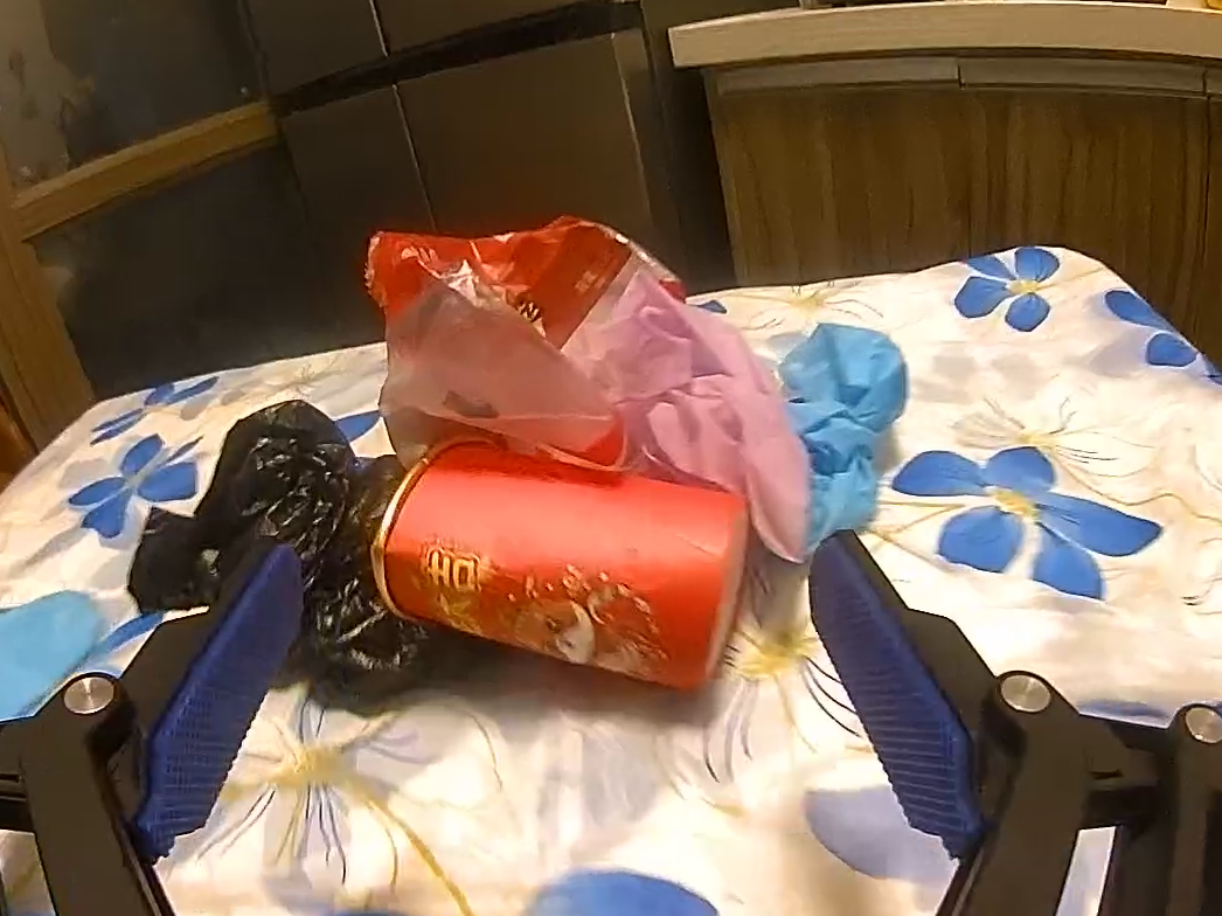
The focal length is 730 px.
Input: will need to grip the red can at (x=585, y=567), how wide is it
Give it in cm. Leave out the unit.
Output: 4.7
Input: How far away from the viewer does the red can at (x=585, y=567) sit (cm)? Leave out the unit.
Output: 16.2
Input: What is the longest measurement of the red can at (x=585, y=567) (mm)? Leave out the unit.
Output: 87
